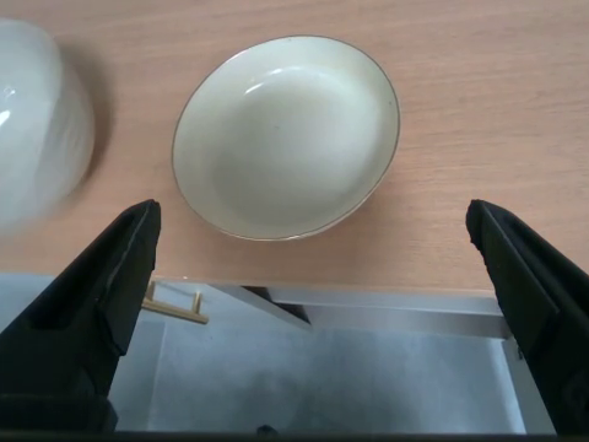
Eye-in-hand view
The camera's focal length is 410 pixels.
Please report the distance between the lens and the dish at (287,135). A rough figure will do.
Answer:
Approx. 26 centimeters.
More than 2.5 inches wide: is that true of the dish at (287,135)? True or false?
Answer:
True.
